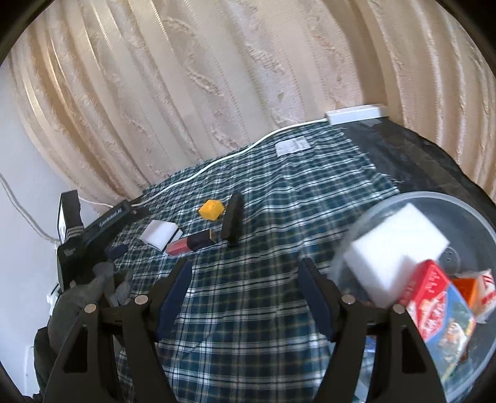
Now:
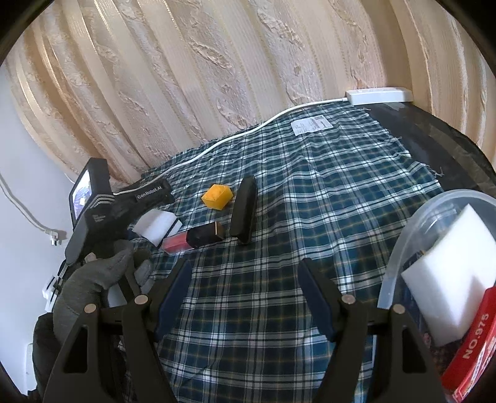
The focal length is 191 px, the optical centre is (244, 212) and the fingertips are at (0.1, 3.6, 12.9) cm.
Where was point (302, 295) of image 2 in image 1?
[275, 281]
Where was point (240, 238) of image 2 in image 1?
[229, 241]
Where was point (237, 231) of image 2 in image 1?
[226, 235]
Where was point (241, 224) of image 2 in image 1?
[230, 230]
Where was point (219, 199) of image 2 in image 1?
[213, 211]
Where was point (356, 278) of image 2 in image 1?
[317, 266]
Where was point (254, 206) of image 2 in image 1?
[240, 216]
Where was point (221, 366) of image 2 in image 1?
[214, 338]
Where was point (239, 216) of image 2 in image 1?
[228, 225]
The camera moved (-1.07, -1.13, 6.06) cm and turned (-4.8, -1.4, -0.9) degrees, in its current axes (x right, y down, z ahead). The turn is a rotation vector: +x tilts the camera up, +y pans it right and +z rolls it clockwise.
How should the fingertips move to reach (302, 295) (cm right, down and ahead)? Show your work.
Match in image 1: (275, 281)
Lens distortion: too large to triangulate
Depth by eye ≈ 14.7 cm
Right of the camera ≈ 4.9 cm
Down from the camera ≈ 7.1 cm
Offset = (right, down, depth) − fingertips = (4.9, 7.1, 14.7) − (0.1, 3.6, 12.9) = (4.8, 3.5, 1.8) cm
Between the fingers? no
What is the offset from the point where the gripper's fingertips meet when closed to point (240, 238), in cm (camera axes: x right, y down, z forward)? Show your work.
Match in image 1: (229, 241)
Lens distortion: too large to triangulate
Depth by eye ≈ 20.4 cm
Right of the camera = (x − centre x) × depth / focal length = (240 − 244) × 20.4 / 191 = -0.4 cm
Down from the camera = (y − centre y) × depth / focal length = (238 − 212) × 20.4 / 191 = 2.8 cm
Offset = (right, down, depth) − fingertips = (-0.4, 2.8, 20.4) − (0.1, 3.6, 12.9) = (-0.5, -0.8, 7.5) cm
Between the fingers? no
